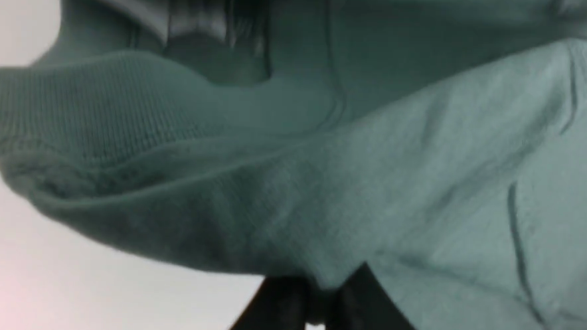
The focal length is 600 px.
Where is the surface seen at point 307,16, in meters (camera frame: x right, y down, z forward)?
(0.005, -0.057, 0.230)

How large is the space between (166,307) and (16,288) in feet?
0.19

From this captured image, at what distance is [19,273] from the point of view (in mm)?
240

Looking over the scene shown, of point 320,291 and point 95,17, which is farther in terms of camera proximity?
point 95,17

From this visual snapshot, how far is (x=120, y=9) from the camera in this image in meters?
0.21

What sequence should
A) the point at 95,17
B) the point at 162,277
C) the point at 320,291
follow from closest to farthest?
the point at 320,291
the point at 95,17
the point at 162,277

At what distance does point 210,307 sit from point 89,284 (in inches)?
2.00

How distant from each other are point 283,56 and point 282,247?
0.434 feet

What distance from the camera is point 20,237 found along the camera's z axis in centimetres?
23.5

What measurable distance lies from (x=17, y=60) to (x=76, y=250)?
77 mm

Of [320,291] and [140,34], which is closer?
[320,291]

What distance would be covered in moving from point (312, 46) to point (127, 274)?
11.9 centimetres

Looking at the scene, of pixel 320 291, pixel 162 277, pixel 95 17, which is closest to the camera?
pixel 320 291

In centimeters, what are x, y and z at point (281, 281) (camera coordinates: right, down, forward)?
(-0.2, 2.0, 10.1)

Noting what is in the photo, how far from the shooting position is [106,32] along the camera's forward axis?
0.21 metres

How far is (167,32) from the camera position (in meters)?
0.22

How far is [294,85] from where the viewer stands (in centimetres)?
22.9

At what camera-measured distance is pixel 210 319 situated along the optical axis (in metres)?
0.26

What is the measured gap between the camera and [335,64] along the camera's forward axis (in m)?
0.23

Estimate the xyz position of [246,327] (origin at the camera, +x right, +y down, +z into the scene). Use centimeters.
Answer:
(-0.7, 2.3, 8.7)

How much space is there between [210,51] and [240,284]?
102mm

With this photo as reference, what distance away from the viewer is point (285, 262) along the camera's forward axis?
0.10 meters
